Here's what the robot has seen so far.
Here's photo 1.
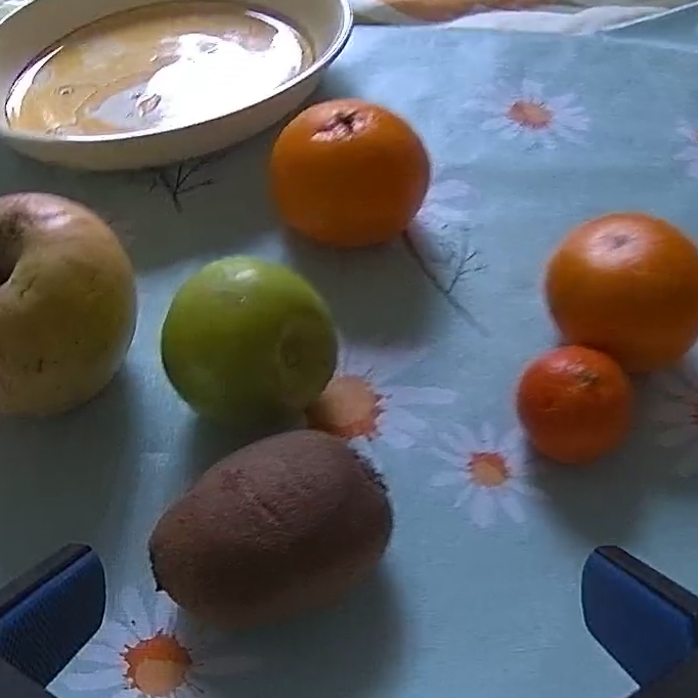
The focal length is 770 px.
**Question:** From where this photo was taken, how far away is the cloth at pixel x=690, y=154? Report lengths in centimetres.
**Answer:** 33.5 cm.

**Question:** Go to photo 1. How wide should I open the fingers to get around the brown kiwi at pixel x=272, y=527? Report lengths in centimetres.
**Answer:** 6.4 cm.

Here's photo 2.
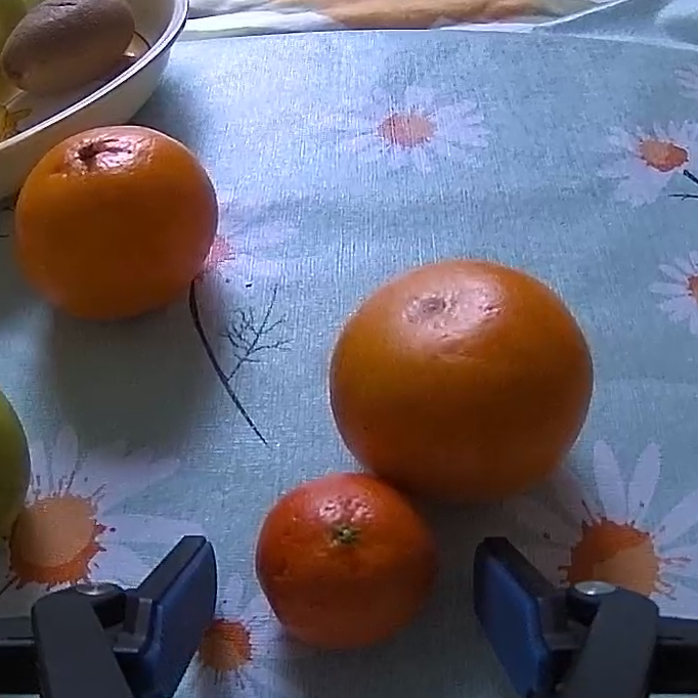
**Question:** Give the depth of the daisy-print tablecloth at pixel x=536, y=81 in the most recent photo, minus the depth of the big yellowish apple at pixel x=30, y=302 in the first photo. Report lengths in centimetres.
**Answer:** 9.3 cm.

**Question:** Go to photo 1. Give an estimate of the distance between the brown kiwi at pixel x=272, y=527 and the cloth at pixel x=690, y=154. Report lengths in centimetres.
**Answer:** 28.0 cm.

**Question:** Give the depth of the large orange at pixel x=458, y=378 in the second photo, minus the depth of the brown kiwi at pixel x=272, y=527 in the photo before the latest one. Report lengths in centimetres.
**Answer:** -3.7 cm.

